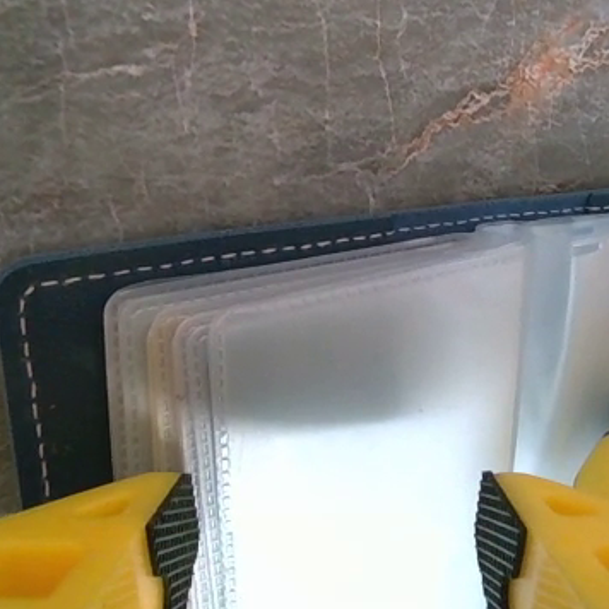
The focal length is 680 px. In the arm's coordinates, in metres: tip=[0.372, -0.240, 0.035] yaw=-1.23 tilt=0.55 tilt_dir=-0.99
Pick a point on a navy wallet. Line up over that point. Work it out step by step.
Navy wallet: pixel (52, 296)
Where the gripper would land: (294, 458)
Error right in the image ≈ -0.029 m
Error up in the image ≈ 0.031 m
Image right, in the arm's axes = (cos(yaw), sin(yaw)) = (cos(-1.23), sin(-1.23)) = (0.334, -0.942)
Image up, in the arm's axes = (-sin(yaw), cos(yaw)) = (0.942, 0.334)
Move = error right · image right + error up · image up = -0.029 · (0.334, -0.942) + 0.031 · (0.942, 0.334) = (0.020, 0.038) m
New position = tip + move = (0.372, -0.240) + (0.020, 0.038) = (0.392, -0.202) m
Length of the move = √(0.020² + 0.038²) = 0.043 m
Lined up to begin with (within 0.02 m)? 0.043 ≥ 0.02, so no
